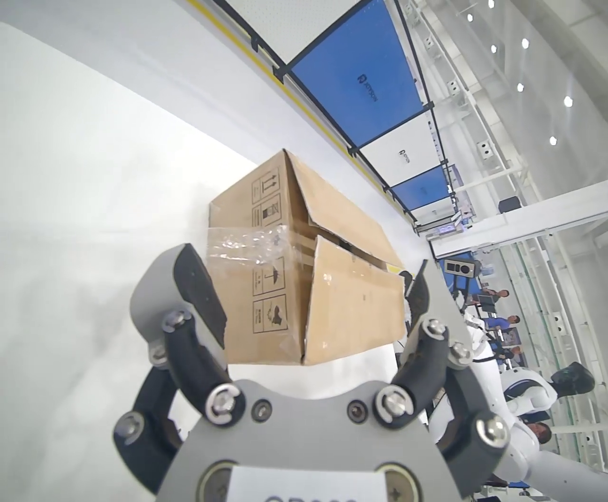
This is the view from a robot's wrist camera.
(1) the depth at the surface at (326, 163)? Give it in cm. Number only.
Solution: 247.1
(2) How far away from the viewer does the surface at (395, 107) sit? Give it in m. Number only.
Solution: 2.579
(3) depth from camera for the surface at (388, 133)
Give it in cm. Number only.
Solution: 296.2
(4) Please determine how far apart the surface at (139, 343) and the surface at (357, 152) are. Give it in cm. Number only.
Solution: 348.2
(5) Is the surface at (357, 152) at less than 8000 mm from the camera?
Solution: Yep
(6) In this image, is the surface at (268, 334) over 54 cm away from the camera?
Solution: Nope
